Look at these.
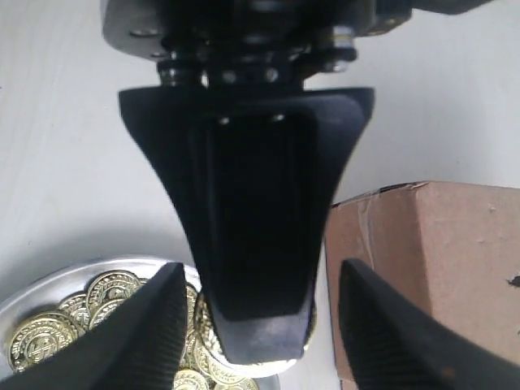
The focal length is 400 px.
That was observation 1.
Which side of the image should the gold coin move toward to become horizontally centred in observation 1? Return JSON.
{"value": "right"}
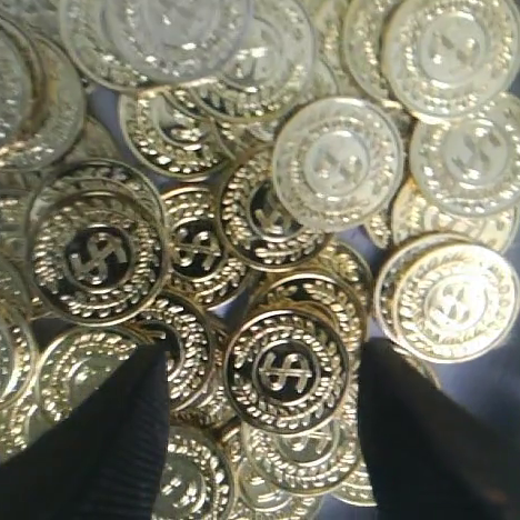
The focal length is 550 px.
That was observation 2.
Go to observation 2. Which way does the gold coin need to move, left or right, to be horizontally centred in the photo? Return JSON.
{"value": "left"}
